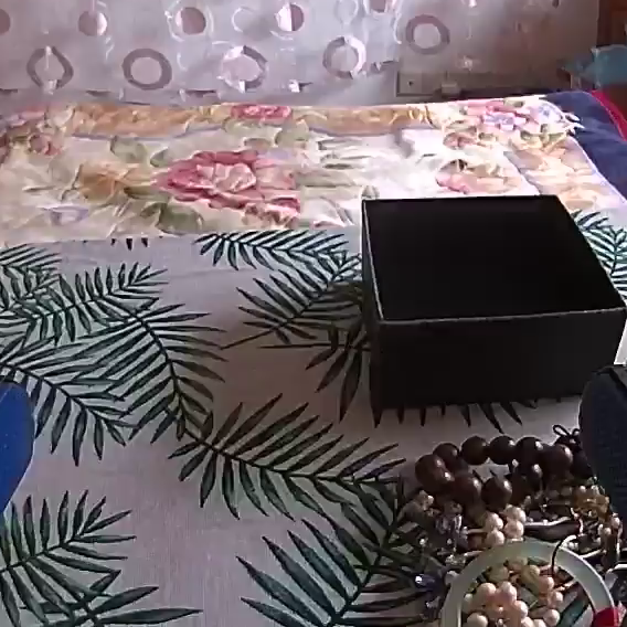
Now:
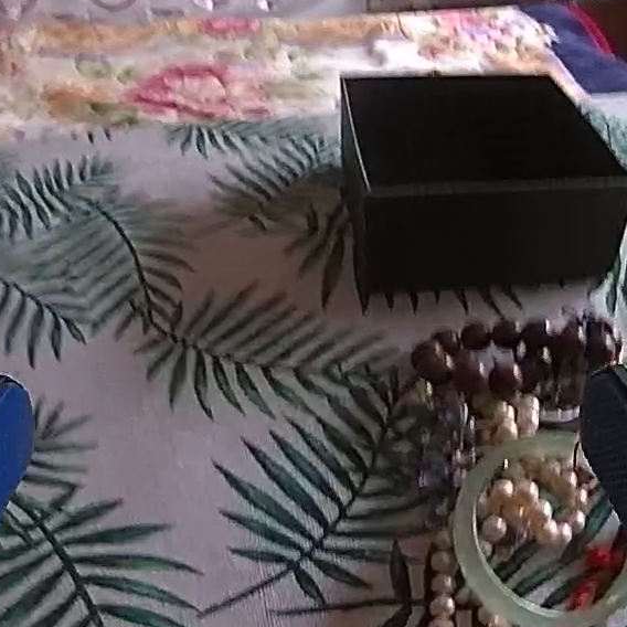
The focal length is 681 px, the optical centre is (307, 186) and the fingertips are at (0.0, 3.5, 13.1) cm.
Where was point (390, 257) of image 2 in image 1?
[400, 376]
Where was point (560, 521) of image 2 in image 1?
[536, 617]
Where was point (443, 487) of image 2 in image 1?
[436, 585]
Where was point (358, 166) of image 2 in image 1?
[374, 294]
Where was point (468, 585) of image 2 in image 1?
out of view
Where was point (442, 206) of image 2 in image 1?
[446, 336]
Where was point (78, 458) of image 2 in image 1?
[118, 548]
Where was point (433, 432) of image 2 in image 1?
[430, 537]
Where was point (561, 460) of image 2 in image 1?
[541, 564]
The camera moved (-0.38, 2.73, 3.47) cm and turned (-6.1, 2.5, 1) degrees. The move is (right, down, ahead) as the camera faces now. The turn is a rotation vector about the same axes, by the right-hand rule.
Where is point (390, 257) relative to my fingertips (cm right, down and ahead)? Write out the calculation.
In image 1: (400, 376)
Lens distortion: too large to triangulate
Estimated depth ~ 30.1 cm
Right of the camera = (x - centre x) * depth / focal length = (390 - 307) * 30.1 / 681 = 3.7 cm
Down from the camera = (y - centre y) * depth / focal length = (257 - 186) * 30.1 / 681 = 3.1 cm
From the fingertips = (right, down, depth) - fingertips = (3.7, 3.1, 30.1) - (0.0, 3.5, 13.1) = (3.7, -0.4, 17.0) cm
Would the fingertips close on that exact spot? no
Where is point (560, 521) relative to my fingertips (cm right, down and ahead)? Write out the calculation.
In image 1: (536, 617)
Lens distortion: too large to triangulate
Estimated depth ~ 19.9 cm
Right of the camera ~ 8.5 cm
Down from the camera ~ 11.3 cm
From the fingertips = (right, down, depth) - fingertips = (8.5, 11.3, 19.9) - (0.0, 3.5, 13.1) = (8.5, 7.8, 6.8) cm
Would the fingertips close on that exact spot? no
